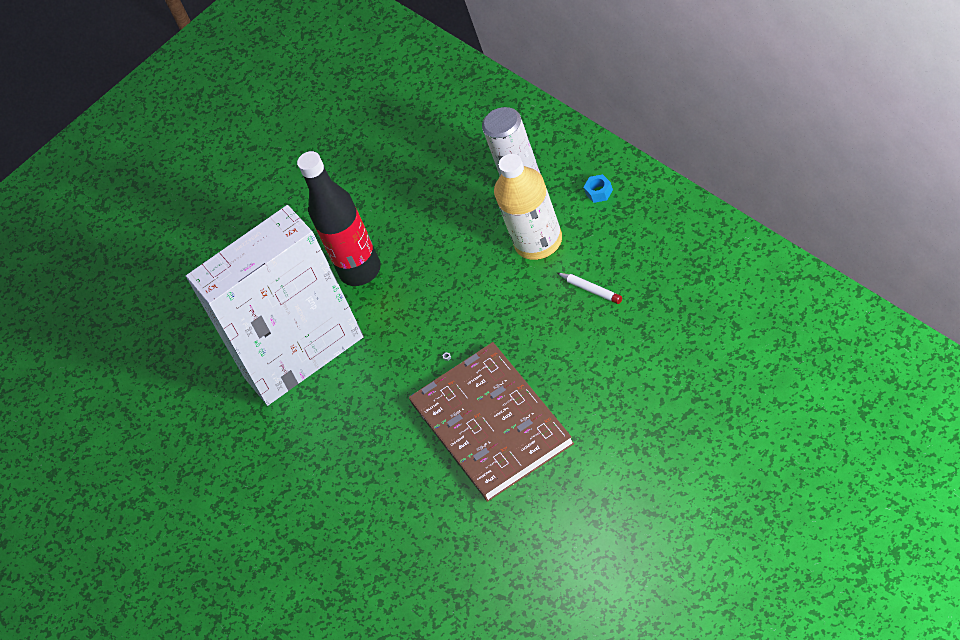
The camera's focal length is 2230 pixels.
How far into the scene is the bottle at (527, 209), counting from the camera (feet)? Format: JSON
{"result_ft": 9.5}
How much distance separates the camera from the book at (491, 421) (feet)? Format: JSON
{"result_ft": 9.2}
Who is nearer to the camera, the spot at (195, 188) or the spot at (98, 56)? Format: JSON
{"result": "spot at (195, 188)"}
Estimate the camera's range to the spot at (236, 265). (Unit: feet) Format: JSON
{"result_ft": 9.1}
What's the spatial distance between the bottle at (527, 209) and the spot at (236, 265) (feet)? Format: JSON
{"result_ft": 1.3}
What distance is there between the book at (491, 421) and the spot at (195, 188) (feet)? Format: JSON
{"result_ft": 2.2}
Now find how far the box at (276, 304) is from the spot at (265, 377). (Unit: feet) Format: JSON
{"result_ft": 0.4}
